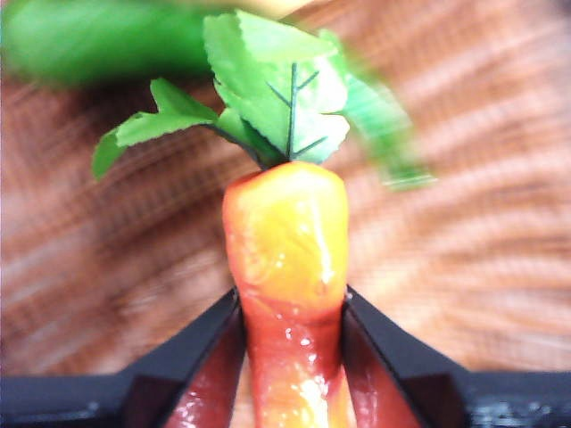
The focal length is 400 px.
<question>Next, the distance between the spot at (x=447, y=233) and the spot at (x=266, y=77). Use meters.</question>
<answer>0.110 m</answer>
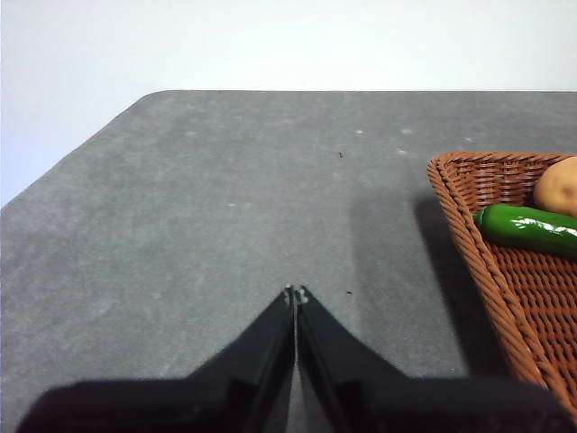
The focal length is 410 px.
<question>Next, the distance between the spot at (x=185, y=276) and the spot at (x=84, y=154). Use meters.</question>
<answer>0.292 m</answer>
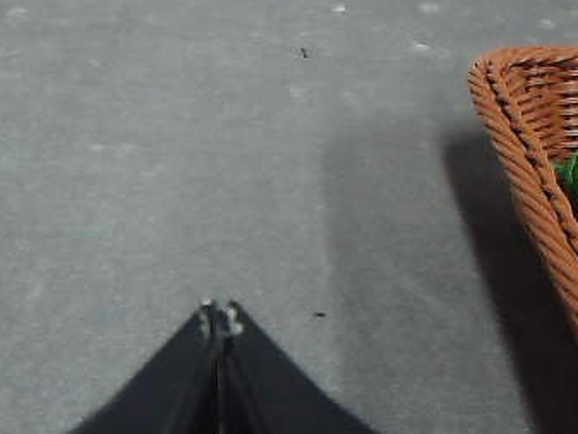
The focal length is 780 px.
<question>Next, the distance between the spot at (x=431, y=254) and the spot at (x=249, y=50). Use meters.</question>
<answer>0.223 m</answer>
